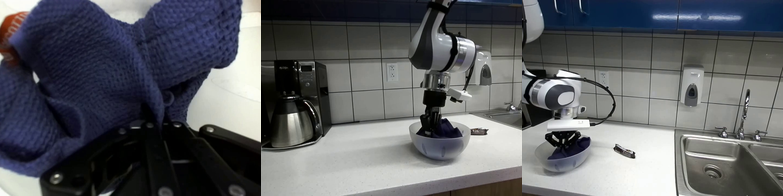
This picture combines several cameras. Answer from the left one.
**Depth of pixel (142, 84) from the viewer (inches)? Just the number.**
5.4

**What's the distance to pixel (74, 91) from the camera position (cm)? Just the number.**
14.0

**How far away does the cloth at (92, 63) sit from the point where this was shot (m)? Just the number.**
0.134

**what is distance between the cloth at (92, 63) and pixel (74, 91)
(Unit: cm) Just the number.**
2.4

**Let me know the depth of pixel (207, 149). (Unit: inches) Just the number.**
3.9

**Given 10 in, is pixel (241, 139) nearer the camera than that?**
yes

